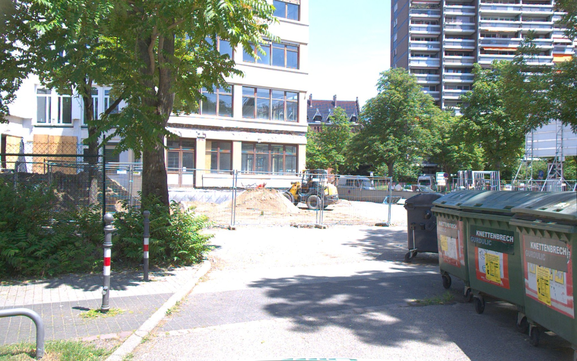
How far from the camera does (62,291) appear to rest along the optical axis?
22.1 feet

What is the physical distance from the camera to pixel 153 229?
8.72 m

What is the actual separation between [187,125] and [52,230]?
92.5 ft

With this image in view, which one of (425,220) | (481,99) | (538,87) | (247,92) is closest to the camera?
(425,220)

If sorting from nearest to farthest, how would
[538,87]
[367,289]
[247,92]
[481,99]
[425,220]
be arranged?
1. [367,289]
2. [425,220]
3. [538,87]
4. [481,99]
5. [247,92]

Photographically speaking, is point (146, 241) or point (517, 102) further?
point (517, 102)

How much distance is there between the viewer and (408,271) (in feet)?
30.2

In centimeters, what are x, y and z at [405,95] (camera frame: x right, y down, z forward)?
(1166, -809, 5031)

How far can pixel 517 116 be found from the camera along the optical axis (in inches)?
535

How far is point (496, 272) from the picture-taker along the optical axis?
5.62 meters

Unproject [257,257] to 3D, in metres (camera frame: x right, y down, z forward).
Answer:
(-0.78, 1.68, 10.65)

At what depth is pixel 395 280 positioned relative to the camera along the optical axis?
26.6ft

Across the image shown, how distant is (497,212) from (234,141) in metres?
33.0

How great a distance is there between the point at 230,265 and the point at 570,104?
940cm

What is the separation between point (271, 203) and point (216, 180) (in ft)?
33.0

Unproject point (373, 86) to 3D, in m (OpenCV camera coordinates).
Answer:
(8.38, -9.01, 50.51)

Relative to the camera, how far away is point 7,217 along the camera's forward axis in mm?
7541

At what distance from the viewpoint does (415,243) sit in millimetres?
10295

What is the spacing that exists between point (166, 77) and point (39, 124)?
116 ft

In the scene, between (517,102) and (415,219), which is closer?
(415,219)

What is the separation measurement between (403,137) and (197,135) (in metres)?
22.3

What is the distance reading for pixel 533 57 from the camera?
46.8 feet

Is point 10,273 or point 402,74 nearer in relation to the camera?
point 10,273
